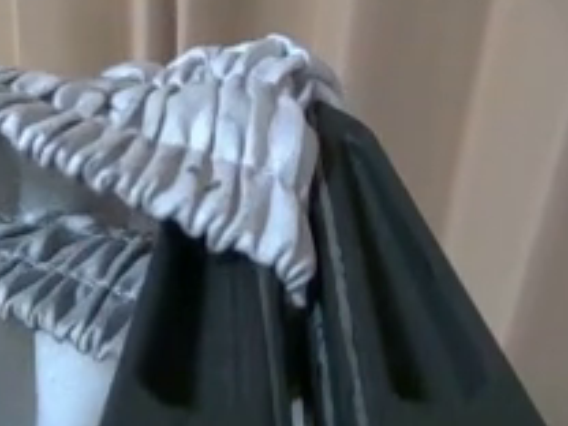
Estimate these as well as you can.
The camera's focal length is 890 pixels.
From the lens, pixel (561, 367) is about 33 in away.
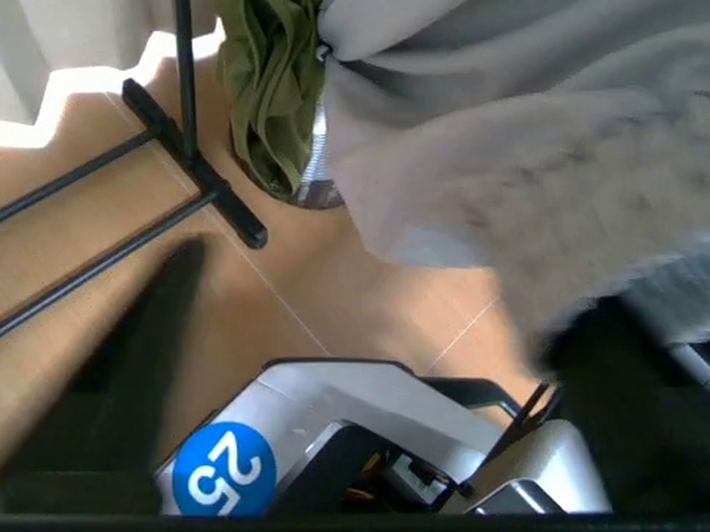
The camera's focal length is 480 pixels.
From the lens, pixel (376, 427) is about 20 in away.
